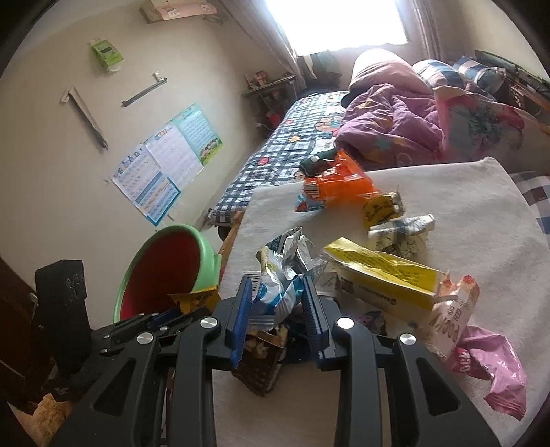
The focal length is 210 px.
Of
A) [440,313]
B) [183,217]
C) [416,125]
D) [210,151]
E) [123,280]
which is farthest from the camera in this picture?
[210,151]

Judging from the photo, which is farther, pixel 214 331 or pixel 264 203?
pixel 264 203

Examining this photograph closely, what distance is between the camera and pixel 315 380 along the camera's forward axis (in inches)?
6.83

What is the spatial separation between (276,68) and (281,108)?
1.964 feet

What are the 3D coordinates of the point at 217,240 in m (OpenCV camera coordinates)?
(-0.473, 0.067, 1.669)

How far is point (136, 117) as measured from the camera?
3.931 feet

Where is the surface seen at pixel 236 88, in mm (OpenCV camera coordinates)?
(-485, -1790, 2171)

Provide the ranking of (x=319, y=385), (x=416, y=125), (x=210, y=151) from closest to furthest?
(x=319, y=385) < (x=416, y=125) < (x=210, y=151)

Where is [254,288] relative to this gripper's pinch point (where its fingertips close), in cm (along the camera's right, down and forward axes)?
(-1.3, -0.5, -1.2)

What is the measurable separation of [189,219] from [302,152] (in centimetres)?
116.0

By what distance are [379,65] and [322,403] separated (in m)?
1.752

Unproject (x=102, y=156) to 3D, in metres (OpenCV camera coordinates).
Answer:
(-1.194, -0.524, 1.019)

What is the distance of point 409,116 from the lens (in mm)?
690

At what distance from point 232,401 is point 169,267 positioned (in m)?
0.314

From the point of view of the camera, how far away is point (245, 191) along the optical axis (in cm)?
105.1

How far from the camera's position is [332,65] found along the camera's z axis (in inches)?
74.33

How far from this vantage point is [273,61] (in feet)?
6.815

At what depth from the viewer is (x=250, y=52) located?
2.031 metres

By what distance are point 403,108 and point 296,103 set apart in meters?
1.397

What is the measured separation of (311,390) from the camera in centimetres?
16.8

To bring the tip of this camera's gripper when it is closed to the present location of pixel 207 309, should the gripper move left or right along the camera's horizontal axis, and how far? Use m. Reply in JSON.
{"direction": "left", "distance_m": 0.065}

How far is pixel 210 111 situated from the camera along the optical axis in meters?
1.877

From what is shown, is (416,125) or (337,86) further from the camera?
(337,86)

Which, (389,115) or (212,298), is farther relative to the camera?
(389,115)

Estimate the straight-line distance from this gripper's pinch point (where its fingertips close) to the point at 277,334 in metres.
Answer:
0.081

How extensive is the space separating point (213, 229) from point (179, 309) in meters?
1.659

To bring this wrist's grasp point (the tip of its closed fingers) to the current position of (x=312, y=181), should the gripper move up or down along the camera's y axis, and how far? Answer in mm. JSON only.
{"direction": "up", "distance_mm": 106}
